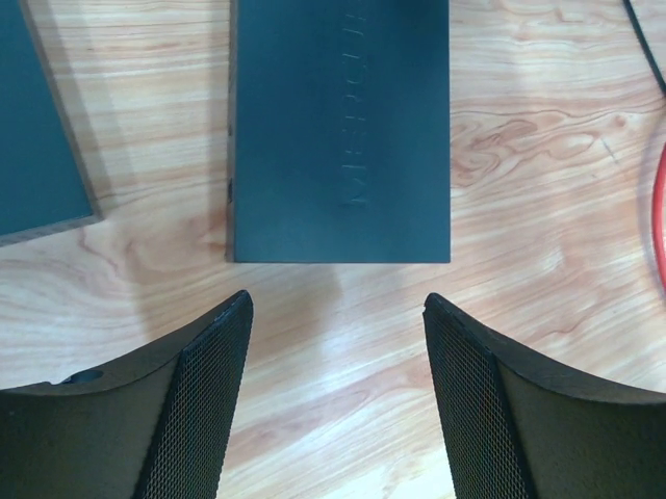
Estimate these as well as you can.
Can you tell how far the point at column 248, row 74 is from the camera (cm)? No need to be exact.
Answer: About 15 cm from the camera.
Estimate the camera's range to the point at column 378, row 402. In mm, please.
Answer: About 200 mm from the camera.
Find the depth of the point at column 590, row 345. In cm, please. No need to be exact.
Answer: The point at column 590, row 345 sits about 26 cm away.
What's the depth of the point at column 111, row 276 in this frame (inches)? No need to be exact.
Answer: Close to 6 in.
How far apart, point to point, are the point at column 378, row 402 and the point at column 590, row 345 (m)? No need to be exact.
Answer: The distance is about 0.15 m.
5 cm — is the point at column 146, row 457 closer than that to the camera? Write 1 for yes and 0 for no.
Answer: 0
